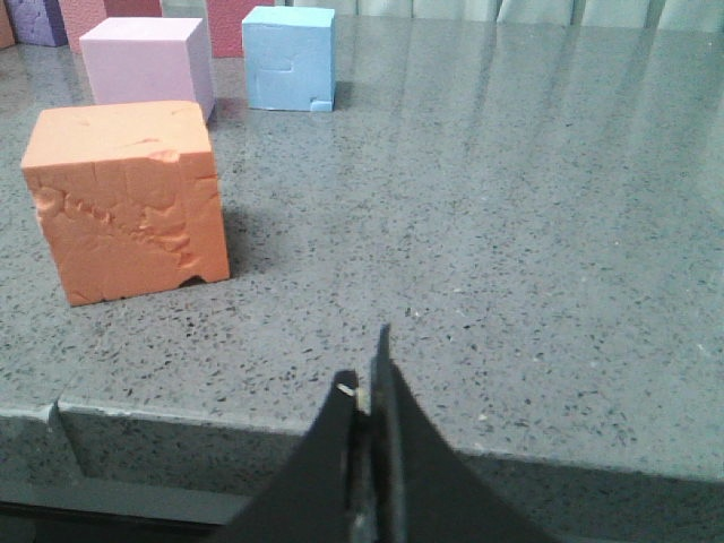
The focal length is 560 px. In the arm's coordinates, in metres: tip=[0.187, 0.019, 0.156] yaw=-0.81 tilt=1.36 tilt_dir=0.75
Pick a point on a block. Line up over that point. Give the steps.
Block: pixel (121, 174)
Going straight down, the gripper lands: below the picture
Error right in the picture ≈ -0.086 m
Error up in the picture ≈ 0.103 m
Picture right, in the arm's axes = (cos(yaw), sin(yaw)) = (cos(-0.81), sin(-0.81)) = (0.689, -0.724)
Picture up, in the arm's axes = (-sin(yaw), cos(yaw)) = (0.724, 0.689)
Move = error right × picture right + error up × picture up = -0.086 × (0.689, -0.724) + 0.103 × (0.724, 0.689) = (0.015, 0.133) m
Goal = tip + move = (0.187, 0.019) + (0.015, 0.133) = (0.202, 0.152) m
Distance to move = √(0.015² + 0.133²) = 0.134 m
Lined up before the move (within 0.02 m)? 0.134 ≥ 0.02, so no
